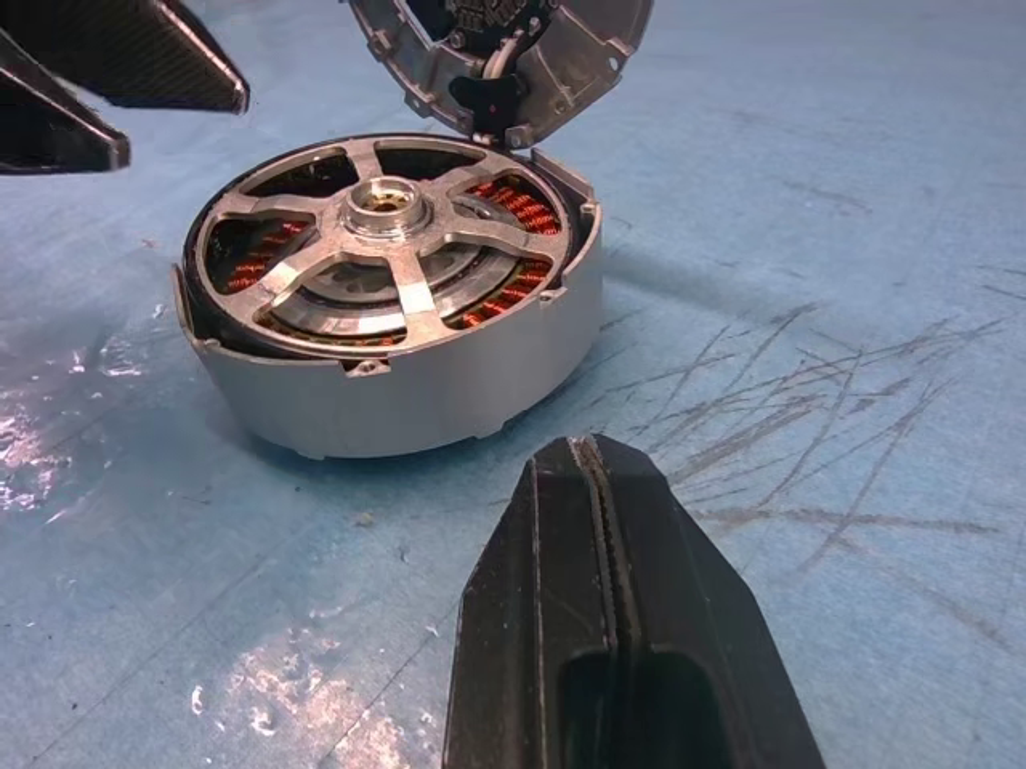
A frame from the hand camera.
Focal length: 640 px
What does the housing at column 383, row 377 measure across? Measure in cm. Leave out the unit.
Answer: 9.0
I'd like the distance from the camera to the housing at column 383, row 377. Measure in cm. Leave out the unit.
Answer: 11.6
